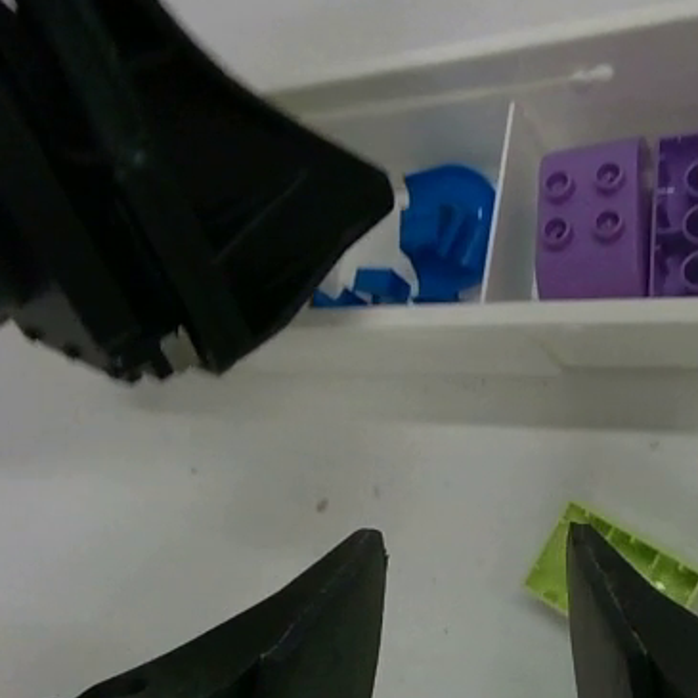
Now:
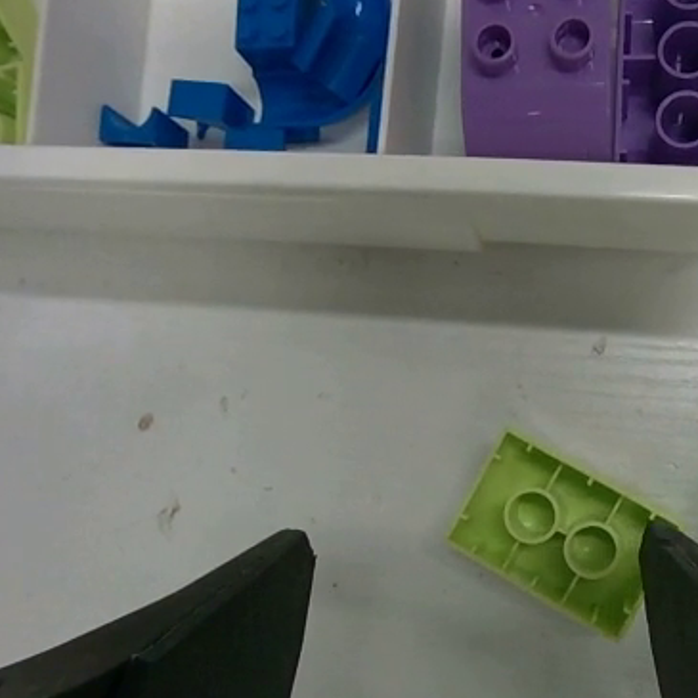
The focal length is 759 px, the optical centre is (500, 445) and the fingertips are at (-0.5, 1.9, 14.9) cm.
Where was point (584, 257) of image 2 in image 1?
[642, 377]
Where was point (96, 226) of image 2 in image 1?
[304, 368]
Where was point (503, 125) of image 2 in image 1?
[564, 281]
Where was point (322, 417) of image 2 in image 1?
[444, 500]
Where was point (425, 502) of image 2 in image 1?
[515, 564]
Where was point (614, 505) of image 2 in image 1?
[654, 560]
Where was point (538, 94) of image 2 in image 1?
[587, 260]
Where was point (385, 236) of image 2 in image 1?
[493, 364]
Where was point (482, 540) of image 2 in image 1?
[550, 586]
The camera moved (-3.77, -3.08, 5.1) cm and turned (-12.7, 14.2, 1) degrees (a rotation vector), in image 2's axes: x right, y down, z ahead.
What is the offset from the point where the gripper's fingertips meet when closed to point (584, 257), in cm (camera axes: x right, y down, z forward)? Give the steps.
Same point in image 1: (642, 377)
Lens distortion: small
Corrected for the turn = (642, 377) rotated by (12.7, -14.2, -1) degrees = (451, 202)
Disparity in x = 451 - 584 = -133 px
Pixels from centre = 451 - 500 = -49 px
Depth = (focal length * move right - pixels from centre * move ahead) / disparity = (759 * (-3.77) - (-49) * 5.1) / (-133) = (-2861.43 - (-249.9)) / (-133) = -2611.53 / (-133) = 19.6 cm
Right of the camera = (x - centre x) * depth / focal length = (584 - 500) * 19.6 / 759 = 2.2 cm
Down from the camera = (y - centre y) * depth / focal length = (257 - 445) * 19.6 / 759 = -4.9 cm
From the fingertips = (right, down, depth) - fingertips = (2.2, -4.9, 19.6) - (-0.5, 1.9, 14.9) = (2.7, -6.8, 4.7) cm
Would the fingertips close on that exact spot? no
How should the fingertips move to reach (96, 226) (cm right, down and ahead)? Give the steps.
Same point in image 1: (304, 368)
Lens distortion: small
Corrected for the turn = (304, 368) rotated by (12.7, -14.2, -1) degrees = (64, 178)
Disparity in y = 178 - 226 = -48 px
Pixels from centre = 178 - 445 = -267 px
Depth = (focal length * move down - pixels from centre * move ahead) / disparity = (759 * (-3.08) - (-267) * 5.1) / (-48) = (-2337.72 - (-1361.7)) / (-48) = -976.02 / (-48) = 20.3 cm
Right of the camera ~ -10.9 cm
Down from the camera ~ -6.0 cm
From the fingertips = (right, down, depth) - fingertips = (-10.9, -6.0, 20.3) - (-0.5, 1.9, 14.9) = (-10.4, -7.9, 5.4) cm
Would the fingertips close on that exact spot? no
